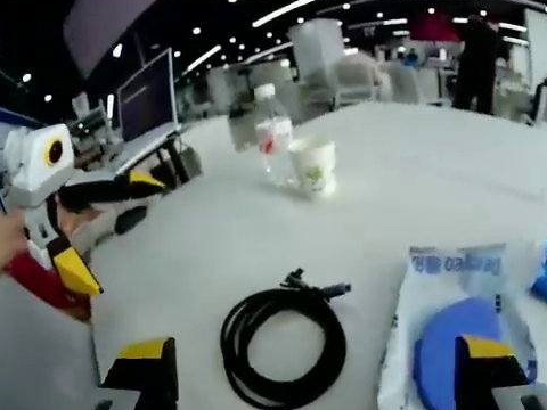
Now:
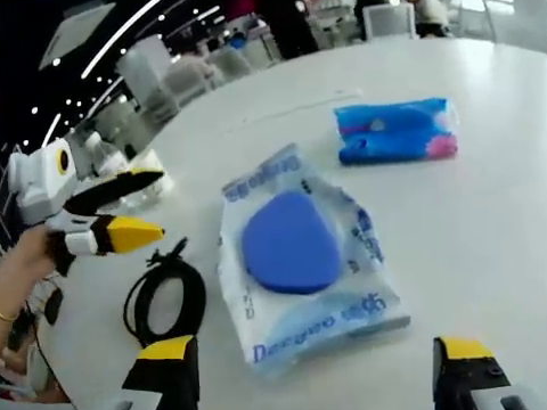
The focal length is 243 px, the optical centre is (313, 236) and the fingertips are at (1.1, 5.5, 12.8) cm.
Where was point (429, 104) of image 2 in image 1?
out of view
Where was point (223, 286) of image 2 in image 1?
[383, 384]
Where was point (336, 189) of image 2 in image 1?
[524, 326]
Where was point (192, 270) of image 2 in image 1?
[336, 324]
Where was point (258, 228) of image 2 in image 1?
[441, 328]
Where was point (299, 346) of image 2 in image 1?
out of view
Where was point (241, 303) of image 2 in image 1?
out of view
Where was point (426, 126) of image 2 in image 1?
out of view
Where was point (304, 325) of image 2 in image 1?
out of view
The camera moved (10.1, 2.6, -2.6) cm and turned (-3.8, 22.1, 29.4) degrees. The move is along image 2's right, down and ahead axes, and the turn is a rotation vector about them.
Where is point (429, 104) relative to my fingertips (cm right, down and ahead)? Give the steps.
Match in image 1: out of view, so can't triangulate
Depth by eye ≈ 21.5 cm
Right of the camera ≈ 12.7 cm
Down from the camera ≈ -14.5 cm
Offset = (right, down, depth) - fingertips = (12.7, -14.5, 21.5) - (1.1, 5.5, 12.8) = (11.6, -20.0, 8.7) cm
Is that point where the fingertips would close? no
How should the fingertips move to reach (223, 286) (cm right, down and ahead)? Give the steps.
Match in image 1: (383, 384)
Lens distortion: too large to triangulate
Depth by eye ≈ 17.6 cm
Right of the camera ≈ -6.9 cm
Down from the camera ≈ 3.9 cm
Offset = (right, down, depth) - fingertips = (-6.9, 3.9, 17.6) - (1.1, 5.5, 12.8) = (-8.0, -1.6, 4.8) cm
Is that point where the fingertips would close? no
